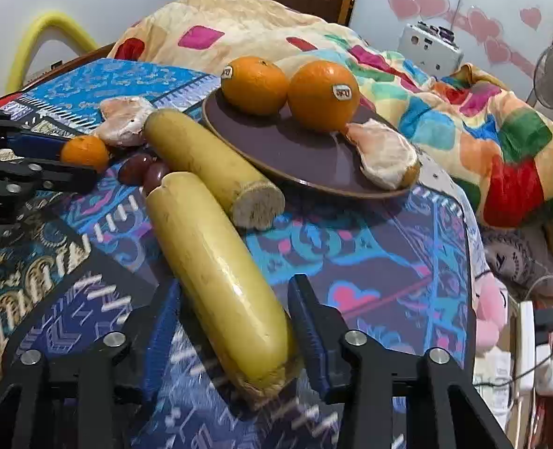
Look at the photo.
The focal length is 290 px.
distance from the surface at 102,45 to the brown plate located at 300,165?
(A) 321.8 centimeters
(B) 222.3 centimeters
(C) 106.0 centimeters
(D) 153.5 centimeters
(D)
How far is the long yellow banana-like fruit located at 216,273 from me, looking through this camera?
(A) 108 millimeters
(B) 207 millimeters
(A)
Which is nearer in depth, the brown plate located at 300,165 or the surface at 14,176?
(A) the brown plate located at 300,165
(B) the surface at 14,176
(B)
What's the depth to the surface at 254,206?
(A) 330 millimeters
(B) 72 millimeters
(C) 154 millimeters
(C)
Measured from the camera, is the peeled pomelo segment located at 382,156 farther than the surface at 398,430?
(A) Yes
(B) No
(A)
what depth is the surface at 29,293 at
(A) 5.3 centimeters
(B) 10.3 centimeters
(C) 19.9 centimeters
(B)
